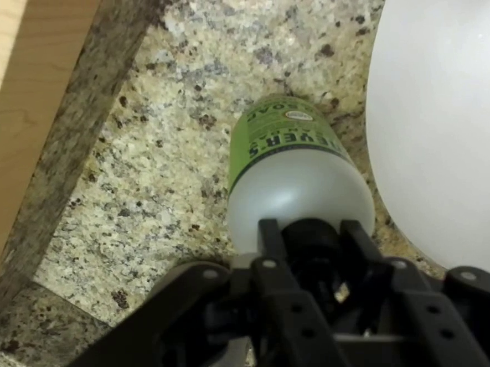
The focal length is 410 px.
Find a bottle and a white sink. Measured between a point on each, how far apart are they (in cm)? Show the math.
Bottle: at (295, 182), depth: about 16.7 cm
White sink: at (484, 138), depth: about 27.2 cm
Difference across the image: about 14.5 cm
Depth difference = 27.2 - 16.7 = 10.5 cm
Straight-line distance = sqrt(difference across the image^2 + depth difference^2) = sqrt(14.5^2 + 10.5^2) = 17.9 cm
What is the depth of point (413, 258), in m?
0.312
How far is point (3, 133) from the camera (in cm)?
18.5
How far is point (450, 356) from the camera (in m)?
0.080
